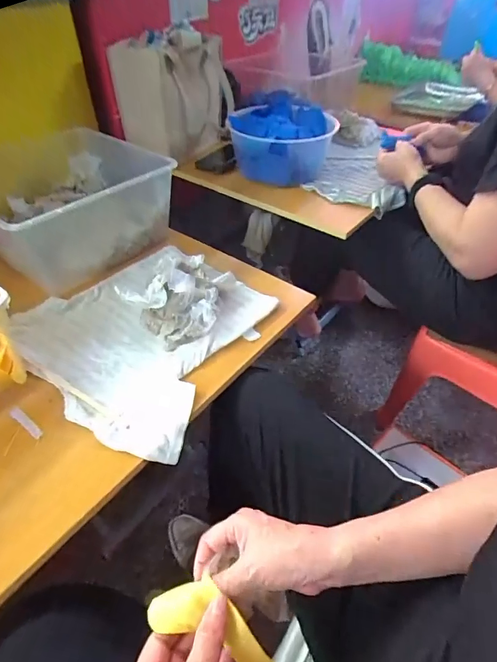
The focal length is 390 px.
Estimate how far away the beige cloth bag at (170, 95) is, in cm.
85.7
